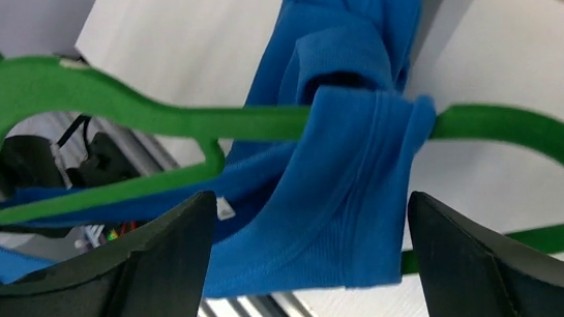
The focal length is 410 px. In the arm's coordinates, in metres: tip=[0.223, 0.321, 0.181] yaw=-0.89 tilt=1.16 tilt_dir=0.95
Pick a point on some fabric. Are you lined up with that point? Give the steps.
Fabric: at (319, 202)
Going straight down, the gripper lands at: (310, 202)
Error right in the picture: about 0.004 m
Error up in the picture: about 0.000 m
Picture right, in the arm's axes = (cos(yaw), sin(yaw)) = (cos(-0.89), sin(-0.89)) = (0.629, -0.777)
Picture up, in the arm's axes = (-sin(yaw), cos(yaw)) = (0.777, 0.629)
Move = error right * picture right + error up * picture up = 0.004 * (0.629, -0.777) + 0.000 * (0.777, 0.629) = (0.003, -0.003) m
Goal = tip + move = (0.223, 0.321) + (0.003, -0.003) = (0.226, 0.318) m
Length of the move = sqrt(0.003^2 + (-0.003)^2) = 0.004 m
Lined up (within 0.02 m)? 0.004 < 0.02, so yes
